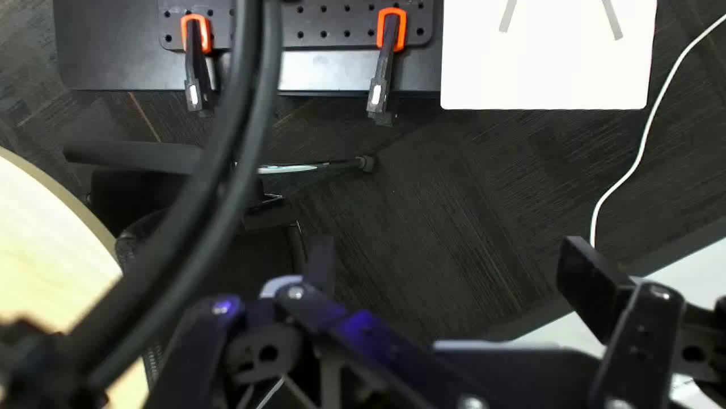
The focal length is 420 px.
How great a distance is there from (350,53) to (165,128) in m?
1.173

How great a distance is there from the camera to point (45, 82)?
146.1cm

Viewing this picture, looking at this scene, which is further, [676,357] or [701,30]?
[701,30]

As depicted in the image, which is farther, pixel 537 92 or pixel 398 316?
pixel 398 316

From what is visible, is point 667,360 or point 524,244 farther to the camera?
point 524,244

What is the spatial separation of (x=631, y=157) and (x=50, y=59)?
6.267ft

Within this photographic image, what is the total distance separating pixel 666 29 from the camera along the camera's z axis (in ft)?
3.723

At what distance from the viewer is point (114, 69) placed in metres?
0.508

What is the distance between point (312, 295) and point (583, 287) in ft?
0.300

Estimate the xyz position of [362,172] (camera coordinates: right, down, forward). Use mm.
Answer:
(-10, -104, 1298)

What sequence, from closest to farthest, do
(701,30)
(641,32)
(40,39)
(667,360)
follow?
(667,360)
(641,32)
(701,30)
(40,39)

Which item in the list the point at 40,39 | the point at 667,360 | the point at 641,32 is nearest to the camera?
the point at 667,360

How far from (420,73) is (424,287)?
968 millimetres

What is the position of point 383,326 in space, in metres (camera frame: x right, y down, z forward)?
(0.004, 0.027, 0.094)

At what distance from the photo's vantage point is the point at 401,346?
0.286 feet

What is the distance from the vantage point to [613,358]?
0.271 feet

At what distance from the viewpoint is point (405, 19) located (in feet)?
1.439

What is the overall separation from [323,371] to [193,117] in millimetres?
1461

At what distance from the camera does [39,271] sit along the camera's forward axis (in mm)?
571

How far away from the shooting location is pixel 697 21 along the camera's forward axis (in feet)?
3.677

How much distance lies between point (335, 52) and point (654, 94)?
1.103 m

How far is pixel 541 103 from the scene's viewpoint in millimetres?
436

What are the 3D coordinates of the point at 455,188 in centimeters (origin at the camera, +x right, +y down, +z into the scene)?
(27.2, -5.2, 126.8)
